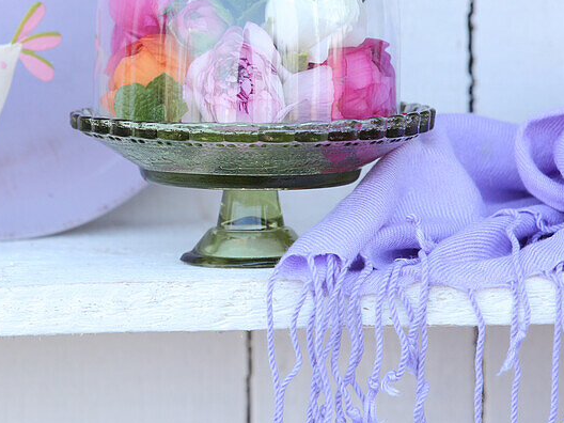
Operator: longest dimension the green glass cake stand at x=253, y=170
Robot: 197 mm
